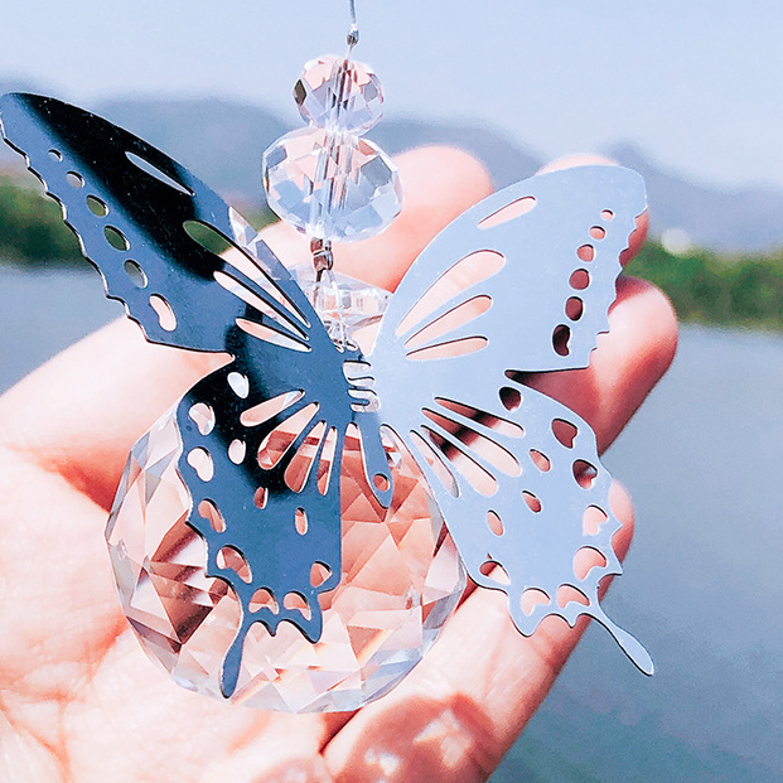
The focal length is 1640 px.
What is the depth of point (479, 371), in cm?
18.0
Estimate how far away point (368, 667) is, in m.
0.17
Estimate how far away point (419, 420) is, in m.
0.18
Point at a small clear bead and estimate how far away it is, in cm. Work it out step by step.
Location: (332, 184)
Endpoints: (262, 165), (400, 206)
Span in pixels = √((400 − 262)² + (206 − 165)²) = 144 px
Physical span ≈ 1.7 cm
Depth = focal length × physical span ÷ span in pixels = 1640 × 1.7 ÷ 144 = 19.4 cm
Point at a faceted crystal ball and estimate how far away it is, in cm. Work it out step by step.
Location: (283, 660)
Endpoints: (114, 562), (449, 610)
Span in pixels = √((449 − 114)² + (610 − 562)²) = 338 px
Physical span ≈ 3.6 cm
Depth = focal length × physical span ÷ span in pixels = 1640 × 3.6 ÷ 338 = 17.5 cm
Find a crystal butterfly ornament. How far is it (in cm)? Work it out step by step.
Location: (347, 402)
Endpoints: (92, 114), (441, 624)
Span in pixels = √((441 − 92)² + (624 − 114)²) = 618 px
Physical span ≈ 6.5 cm
Depth = focal length × physical span ÷ span in pixels = 1640 × 6.5 ÷ 618 = 17.2 cm
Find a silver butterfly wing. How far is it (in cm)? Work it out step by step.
Location: (238, 318)
Endpoints: (47, 97), (318, 638)
Span in pixels = √((318 − 47)² + (638 − 97)²) = 605 px
Physical span ≈ 5.9 cm
Depth = focal length × physical span ÷ span in pixels = 1640 × 5.9 ÷ 605 = 16.0 cm
